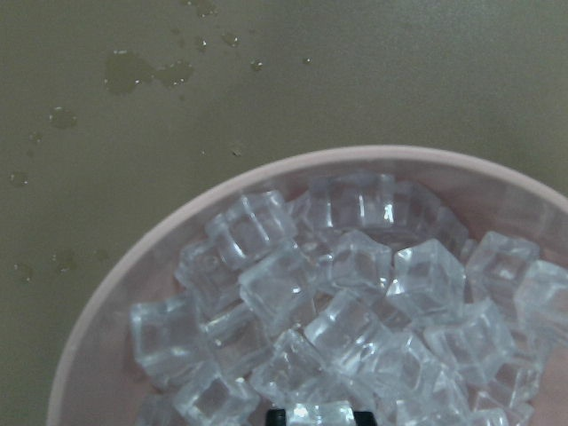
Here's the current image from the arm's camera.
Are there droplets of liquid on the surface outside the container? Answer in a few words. Yes, there are droplets
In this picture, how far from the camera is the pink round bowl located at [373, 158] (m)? around 0.117 meters
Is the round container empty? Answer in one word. No
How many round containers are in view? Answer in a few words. Just one
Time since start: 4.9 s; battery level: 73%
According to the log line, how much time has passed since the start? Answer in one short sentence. 4.9 s have passed since the start.
